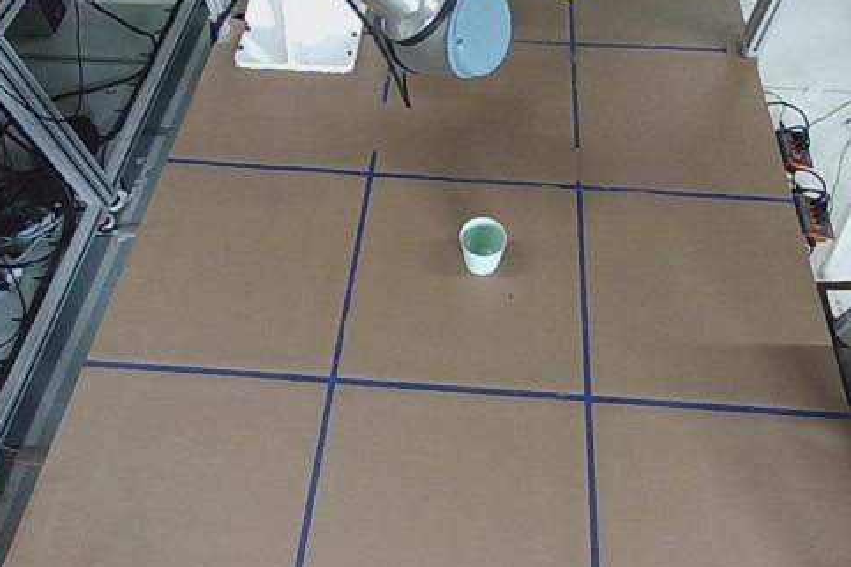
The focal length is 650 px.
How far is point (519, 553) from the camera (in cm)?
88.7
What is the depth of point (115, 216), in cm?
216.7
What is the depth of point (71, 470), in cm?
94.6
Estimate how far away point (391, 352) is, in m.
1.05
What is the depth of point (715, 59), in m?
1.44
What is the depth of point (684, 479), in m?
0.94
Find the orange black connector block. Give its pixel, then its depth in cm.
(811, 195), 129.5 cm
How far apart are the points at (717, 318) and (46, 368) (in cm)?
182.2
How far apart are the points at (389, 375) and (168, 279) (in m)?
0.42
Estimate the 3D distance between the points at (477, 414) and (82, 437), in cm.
59.3
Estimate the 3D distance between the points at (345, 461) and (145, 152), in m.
1.77
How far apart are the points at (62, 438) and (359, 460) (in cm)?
44.5
